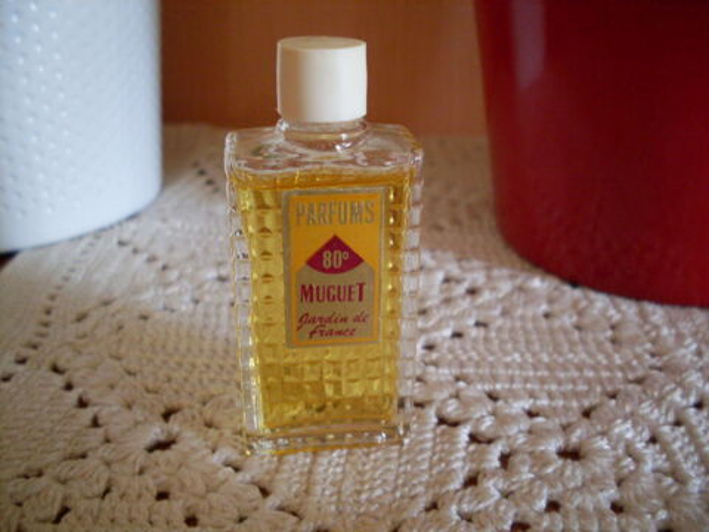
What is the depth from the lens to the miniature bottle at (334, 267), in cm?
13.8
